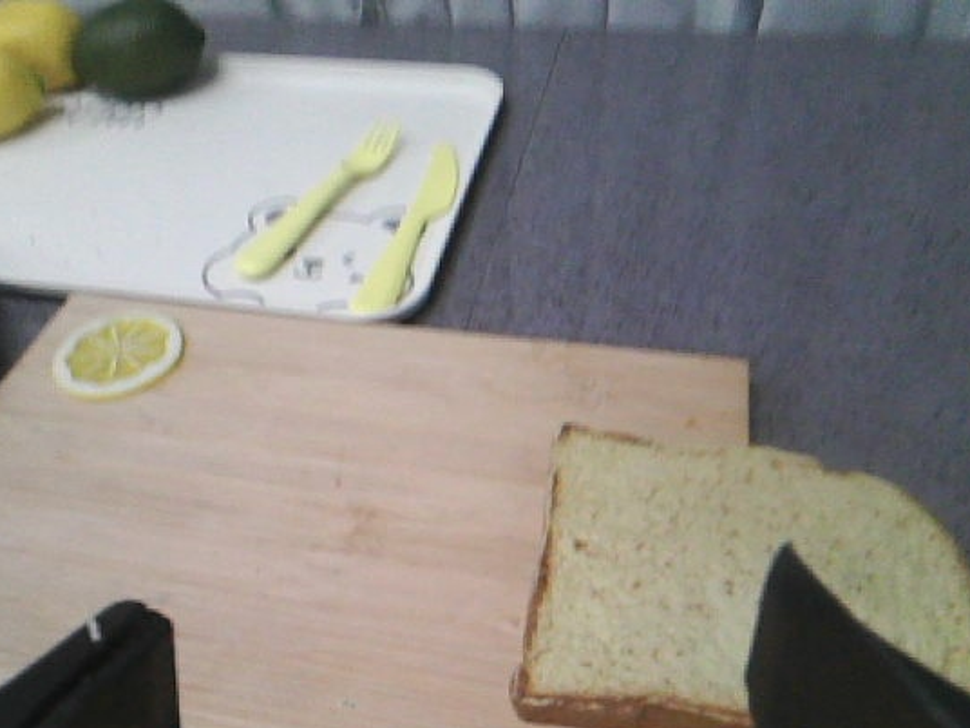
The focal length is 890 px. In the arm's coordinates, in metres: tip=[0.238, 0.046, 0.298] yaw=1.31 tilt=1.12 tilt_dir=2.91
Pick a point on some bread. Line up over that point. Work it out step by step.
Bread: pixel (699, 598)
Spot straight below the gripper: below the image
Offset right in the image: about 0.068 m
Offset up in the image: about 0.102 m
Image right, in the arm's axes = (cos(yaw), sin(yaw)) = (cos(1.31), sin(1.31)) = (0.258, 0.966)
Image up, in the arm's axes = (-sin(yaw), cos(yaw)) = (-0.966, 0.258)
Move = offset right * image right + offset up * image up = 0.068 * (0.258, 0.966) + 0.102 * (-0.966, 0.258) = (-0.081, 0.092) m
Target = tip + move = (0.238, 0.046) + (-0.081, 0.092) = (0.157, 0.138) m
Length of the move = sqrt((-0.081)^2 + 0.092^2) = 0.123 m
Lined up before the move (within 0.02 m)? 0.123 >= 0.02, so no
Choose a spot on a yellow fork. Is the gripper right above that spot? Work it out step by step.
Yellow fork: pixel (319, 200)
Spot straight below the gripper: below the image
Offset right in the image: about -0.083 m
Offset up in the image: about 0.371 m
Image right, in the arm's axes = (cos(yaw), sin(yaw)) = (cos(1.31), sin(1.31)) = (0.258, 0.966)
Image up, in the arm's axes = (-sin(yaw), cos(yaw)) = (-0.966, 0.258)
Move = offset right * image right + offset up * image up = -0.083 * (0.258, 0.966) + 0.371 * (-0.966, 0.258) = (-0.380, 0.016) m
Target = tip + move = (0.238, 0.046) + (-0.380, 0.016) = (-0.142, 0.062) m
Length of the move = sqrt((-0.380)^2 + 0.016^2) = 0.380 m
Lined up (within 0.02 m)? 0.380 >= 0.02, so no
